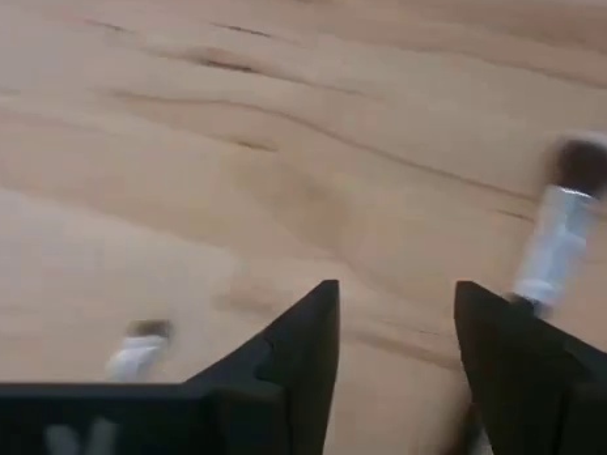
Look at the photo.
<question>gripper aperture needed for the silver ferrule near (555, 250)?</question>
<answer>To fit around the silver ferrule near (555, 250), the fingers should spread 0.7 in.</answer>
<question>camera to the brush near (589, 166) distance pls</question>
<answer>Seen from the camera, the brush near (589, 166) lies at a depth of 7.0 in.</answer>
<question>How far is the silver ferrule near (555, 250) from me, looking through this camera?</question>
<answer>The silver ferrule near (555, 250) lies at roughly 6.5 in from the camera.</answer>
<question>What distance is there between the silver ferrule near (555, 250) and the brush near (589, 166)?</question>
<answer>Going straight from the silver ferrule near (555, 250) to the brush near (589, 166) covers 1.6 in.</answer>
